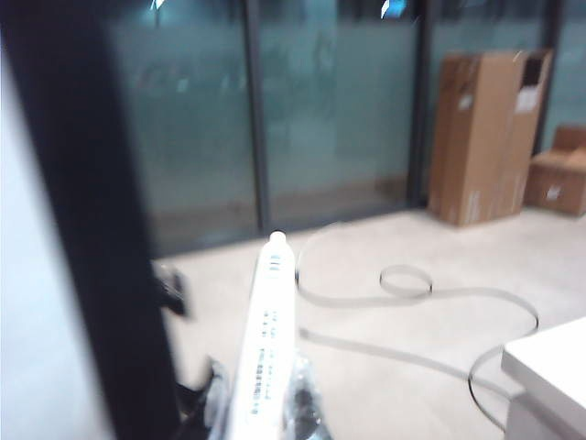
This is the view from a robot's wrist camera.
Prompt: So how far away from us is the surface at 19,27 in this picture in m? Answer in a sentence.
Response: It's about 0.13 meters away.

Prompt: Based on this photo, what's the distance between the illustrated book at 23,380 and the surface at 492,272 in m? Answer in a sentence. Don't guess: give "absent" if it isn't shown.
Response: absent

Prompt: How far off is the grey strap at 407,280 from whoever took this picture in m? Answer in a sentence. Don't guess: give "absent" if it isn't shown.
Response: The grey strap at 407,280 sits about 2.01 meters away.

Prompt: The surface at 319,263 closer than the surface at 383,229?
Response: yes

